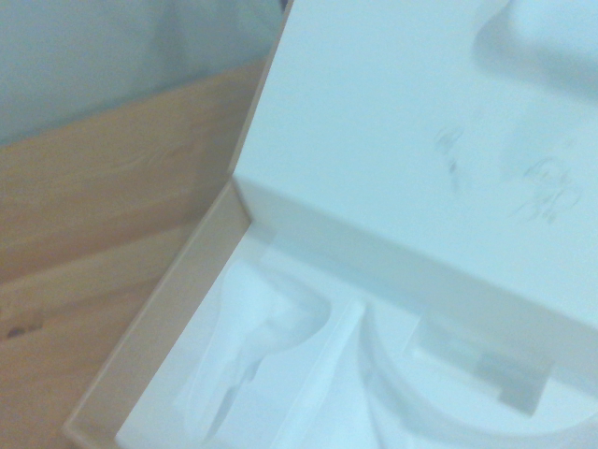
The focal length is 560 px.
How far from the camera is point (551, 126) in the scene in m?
0.338

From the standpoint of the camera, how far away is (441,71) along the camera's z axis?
0.360 metres

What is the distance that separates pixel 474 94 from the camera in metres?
0.353

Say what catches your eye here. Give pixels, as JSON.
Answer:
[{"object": "box wall", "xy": [158, 326]}]

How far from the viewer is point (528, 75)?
1.130ft

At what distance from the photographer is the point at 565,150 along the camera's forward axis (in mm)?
335
